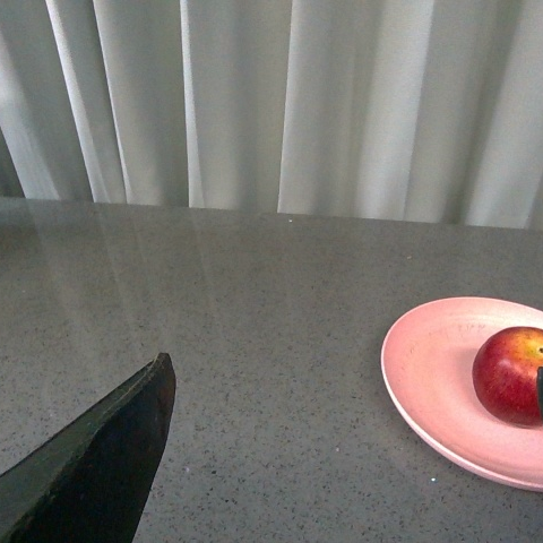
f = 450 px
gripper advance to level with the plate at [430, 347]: 28.7 cm
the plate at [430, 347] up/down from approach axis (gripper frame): 22.3 cm down
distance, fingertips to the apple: 30.1 cm
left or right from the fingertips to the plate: right
